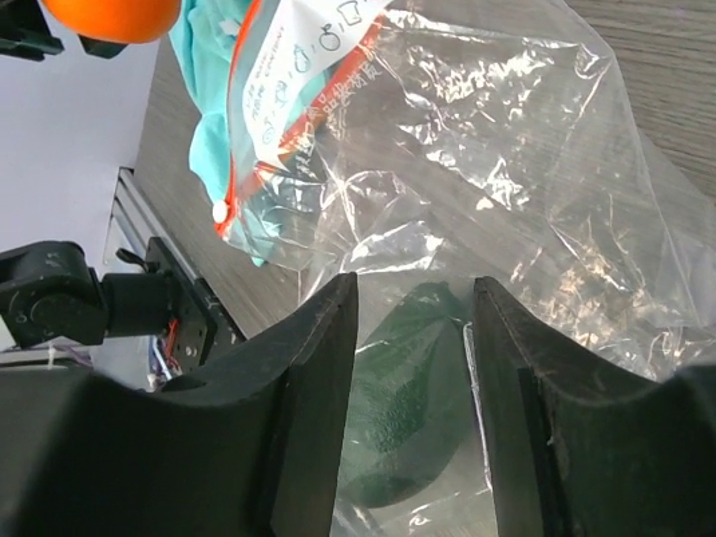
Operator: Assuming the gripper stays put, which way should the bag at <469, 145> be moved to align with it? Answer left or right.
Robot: left
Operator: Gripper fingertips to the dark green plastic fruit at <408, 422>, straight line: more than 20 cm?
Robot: No.
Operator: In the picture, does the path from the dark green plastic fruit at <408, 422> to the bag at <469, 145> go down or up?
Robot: up
